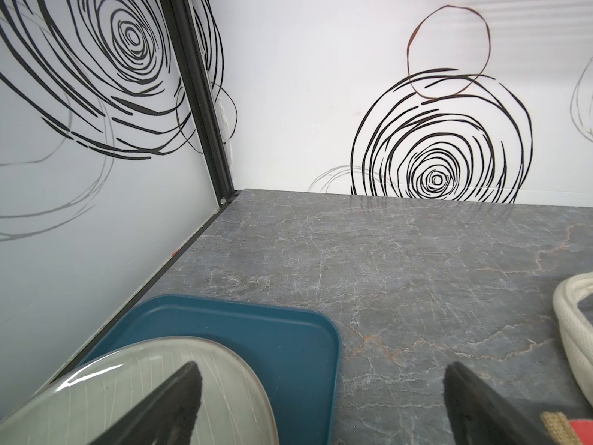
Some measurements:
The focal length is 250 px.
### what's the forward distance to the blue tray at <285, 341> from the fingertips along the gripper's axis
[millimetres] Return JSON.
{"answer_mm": 104}

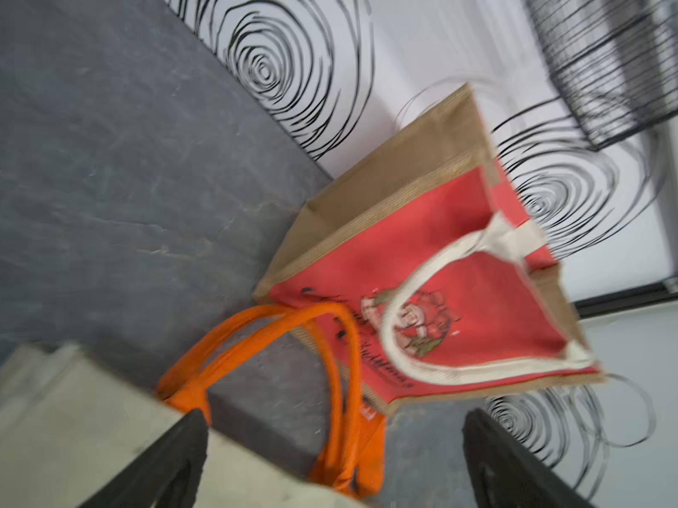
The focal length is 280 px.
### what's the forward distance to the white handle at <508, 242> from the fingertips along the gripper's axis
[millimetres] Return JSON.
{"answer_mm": 108}

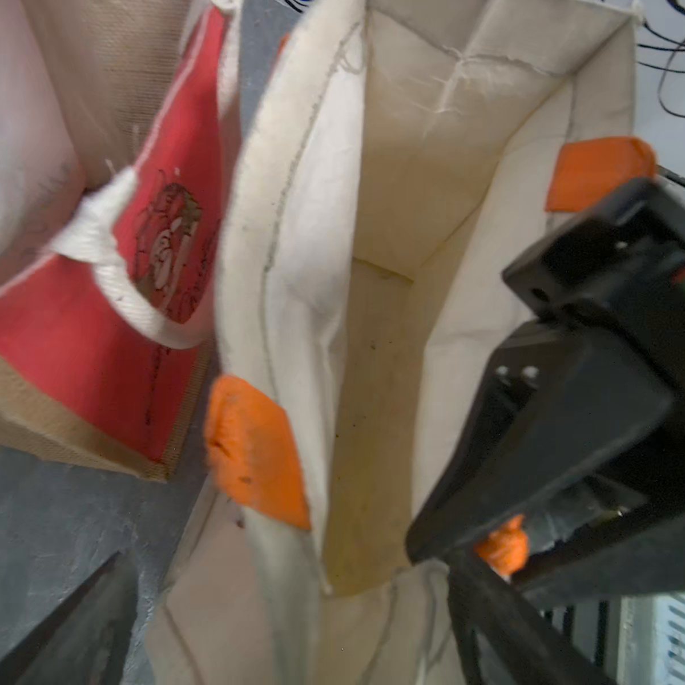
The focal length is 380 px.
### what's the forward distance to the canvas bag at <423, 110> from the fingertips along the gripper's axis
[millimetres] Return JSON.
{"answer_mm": 215}

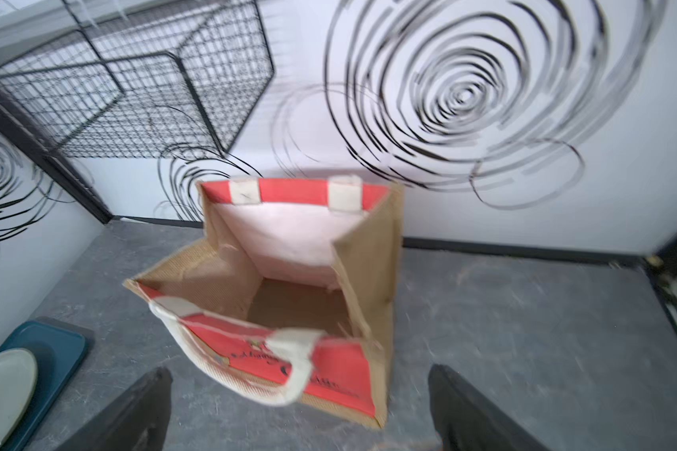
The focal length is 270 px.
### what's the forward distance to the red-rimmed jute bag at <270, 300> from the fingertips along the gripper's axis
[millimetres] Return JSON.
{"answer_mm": 306}

